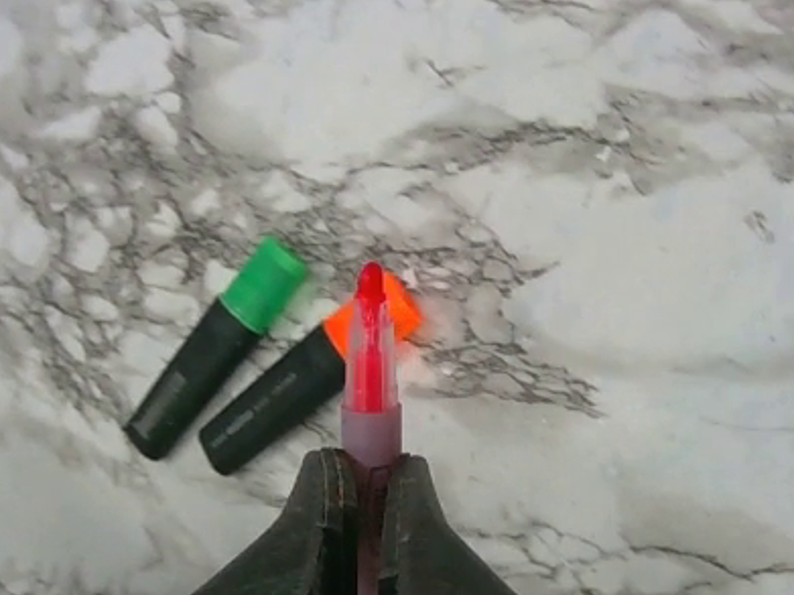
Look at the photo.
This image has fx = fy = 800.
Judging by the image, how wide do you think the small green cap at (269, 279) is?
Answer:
~0.024m.
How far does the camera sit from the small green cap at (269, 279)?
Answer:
~0.324m.
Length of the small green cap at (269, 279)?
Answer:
~0.035m.
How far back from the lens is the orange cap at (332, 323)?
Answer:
~0.306m.
